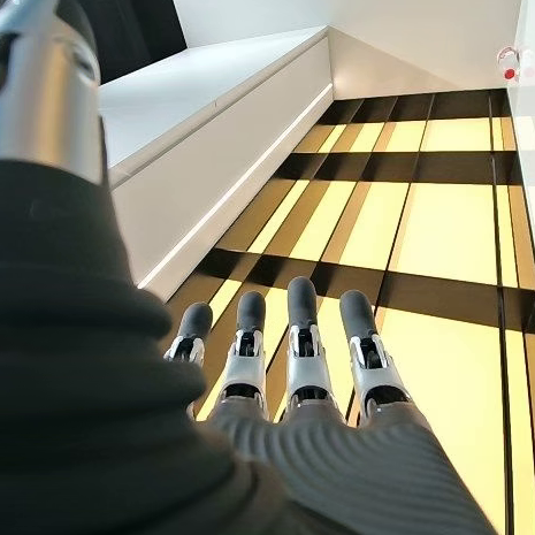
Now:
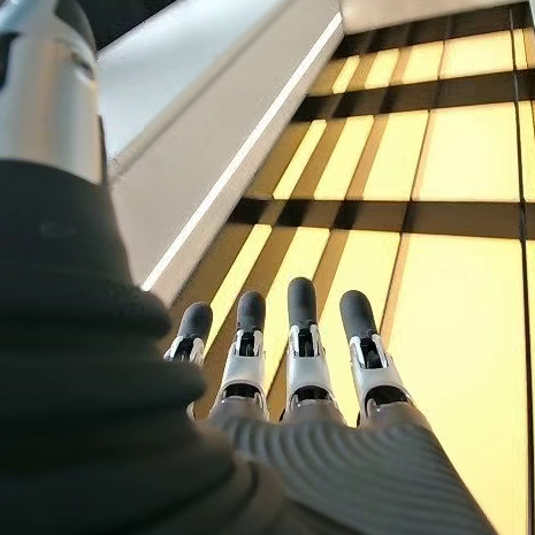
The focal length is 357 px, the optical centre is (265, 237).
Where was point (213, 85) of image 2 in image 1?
[196, 133]
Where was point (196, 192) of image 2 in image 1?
[163, 239]
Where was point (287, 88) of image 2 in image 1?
[273, 144]
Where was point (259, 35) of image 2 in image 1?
[250, 92]
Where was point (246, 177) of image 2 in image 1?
[222, 226]
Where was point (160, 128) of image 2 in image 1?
[132, 169]
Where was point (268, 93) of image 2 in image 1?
[254, 147]
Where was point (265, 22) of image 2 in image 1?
[257, 81]
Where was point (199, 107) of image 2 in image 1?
[179, 153]
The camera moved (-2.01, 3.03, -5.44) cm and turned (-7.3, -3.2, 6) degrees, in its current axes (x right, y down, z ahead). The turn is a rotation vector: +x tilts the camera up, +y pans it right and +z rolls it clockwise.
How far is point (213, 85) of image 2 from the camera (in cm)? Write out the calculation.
Match in image 1: (196, 133)
Lens distortion: small
With the camera's turn undone = (196, 133) rotated by (7.3, 3.2, -6) degrees = (201, 90)
Disparity in x = 201 - 213 = -12 px
Pixels from centre = 201 - 265 = -64 px
Depth = (focal length * move right - pixels from centre * move ahead) / disparity = (357 * (-2.01) - (-64) * (-5.44)) / (-12) = (-717.57 - 348.16) / (-12) = -1065.73 / (-12) = 88.8 cm
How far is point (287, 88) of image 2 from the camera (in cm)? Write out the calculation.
Match in image 1: (273, 144)
Lens distortion: small
With the camera's turn undone = (273, 144) rotated by (7.3, 3.2, -6) degrees = (281, 92)
Disparity in x = 281 - 287 = -6 px, too small to triangulate
Depth ~ 123.1 cm
